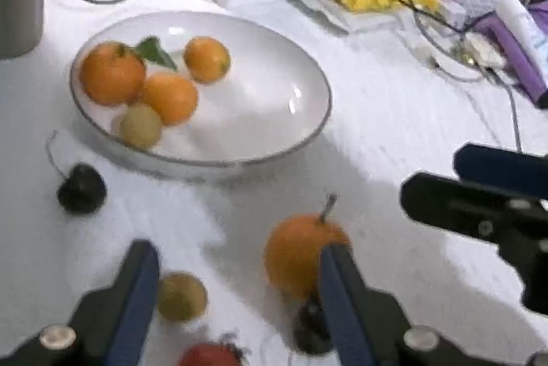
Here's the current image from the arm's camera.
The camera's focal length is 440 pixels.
Is the large orange at (167, 93) small enough across to fit a 60 millimetres opening? Answer in JSON.

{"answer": true}

Do you know how wide the small orange at (208, 60) is (mm)? A rough figure will do. Answer in JSON.

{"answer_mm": 33}

